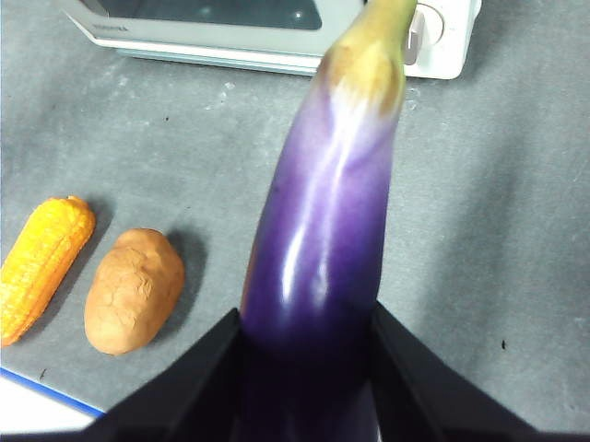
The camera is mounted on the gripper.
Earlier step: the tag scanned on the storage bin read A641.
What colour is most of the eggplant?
Most of the eggplant is dark purple.
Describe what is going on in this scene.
An eggplant is between the fingers of a gripper at the bottom of the view. An ear of corn and a potato-like object lie on the surface to the left. Part of an appliance with a knob can be seen at the top.
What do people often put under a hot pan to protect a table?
A trivet
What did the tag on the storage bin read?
A641
Depth ordering question: the spot at pixel column 536, row 249 in front of the eggplant at column 324, row 230 relative to the camera? Yes or no?
no
I want to know how far the spot at pixel column 534, row 58 is from the camera. (in cm) No need to be exact.
34 cm
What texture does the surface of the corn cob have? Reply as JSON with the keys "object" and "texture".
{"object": "corn cob", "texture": "bumpy, with rows of kernels"}
whats closer to the camera the spot at pixel column 385, row 261 or the spot at pixel column 179, row 192
the spot at pixel column 385, row 261
